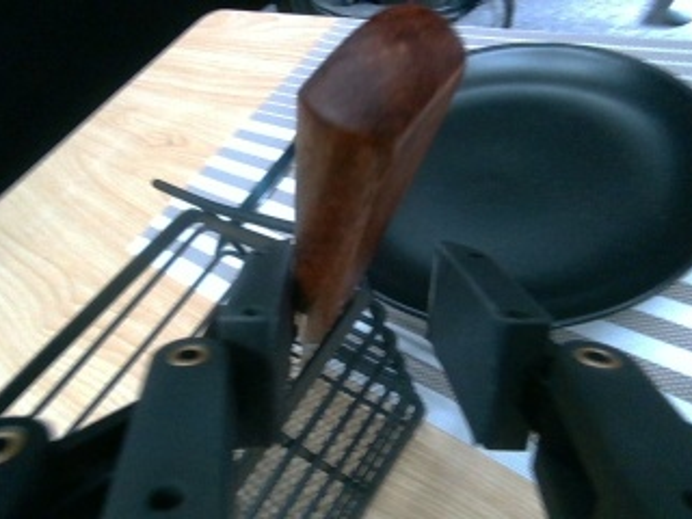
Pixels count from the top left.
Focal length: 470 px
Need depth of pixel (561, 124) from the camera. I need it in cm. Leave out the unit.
28.7
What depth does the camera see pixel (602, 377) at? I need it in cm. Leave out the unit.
6.7
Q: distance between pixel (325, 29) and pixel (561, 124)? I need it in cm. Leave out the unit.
25.9
